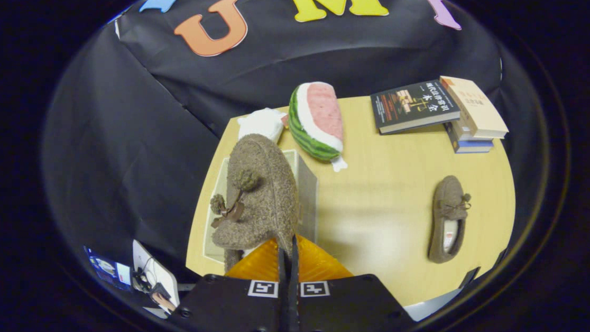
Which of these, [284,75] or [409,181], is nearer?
[409,181]

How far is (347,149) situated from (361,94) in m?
0.397

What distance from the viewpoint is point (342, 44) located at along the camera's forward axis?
456 millimetres

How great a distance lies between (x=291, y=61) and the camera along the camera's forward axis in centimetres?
56.5

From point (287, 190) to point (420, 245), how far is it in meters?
0.372

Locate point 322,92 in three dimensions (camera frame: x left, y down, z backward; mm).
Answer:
(-80, -247, -456)

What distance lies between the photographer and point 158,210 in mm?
722

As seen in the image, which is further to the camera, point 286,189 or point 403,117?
point 403,117

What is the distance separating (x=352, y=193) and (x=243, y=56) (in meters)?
0.714

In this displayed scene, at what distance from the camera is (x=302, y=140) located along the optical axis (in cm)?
43.0

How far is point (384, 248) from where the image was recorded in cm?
30.3

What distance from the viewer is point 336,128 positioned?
1.336 ft

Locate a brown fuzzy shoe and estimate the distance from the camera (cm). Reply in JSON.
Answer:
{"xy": [259, 194], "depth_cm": 13.9}

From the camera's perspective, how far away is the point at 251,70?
609mm

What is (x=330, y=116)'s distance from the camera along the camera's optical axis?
415 millimetres

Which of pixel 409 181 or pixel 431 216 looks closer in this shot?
pixel 431 216

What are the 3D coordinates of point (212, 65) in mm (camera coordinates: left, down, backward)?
(376, -518, -574)

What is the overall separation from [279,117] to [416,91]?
0.471m

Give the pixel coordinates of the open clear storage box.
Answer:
[307,190]

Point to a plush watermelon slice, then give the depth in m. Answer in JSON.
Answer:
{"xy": [316, 121], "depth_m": 0.401}
